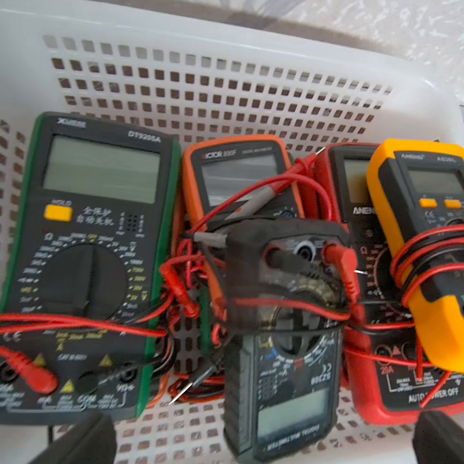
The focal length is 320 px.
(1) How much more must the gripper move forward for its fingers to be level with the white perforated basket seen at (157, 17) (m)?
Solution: around 0.174 metres
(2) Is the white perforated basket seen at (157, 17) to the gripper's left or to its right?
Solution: left
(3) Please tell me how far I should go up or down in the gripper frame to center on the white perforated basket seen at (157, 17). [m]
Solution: up by 0.121 metres
